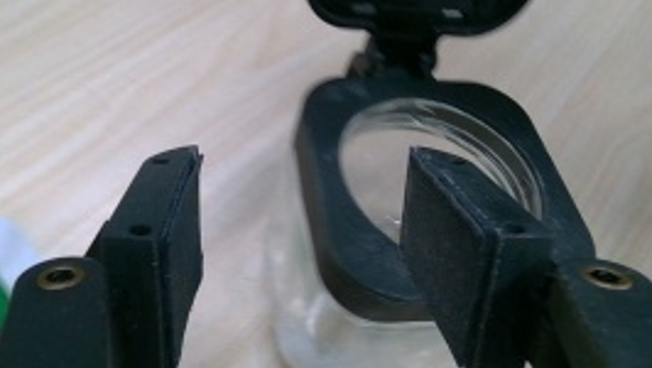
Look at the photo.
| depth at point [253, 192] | 23.2 centimeters. |
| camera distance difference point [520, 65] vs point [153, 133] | 9.4 centimeters. |
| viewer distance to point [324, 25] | 31.1 centimeters. |
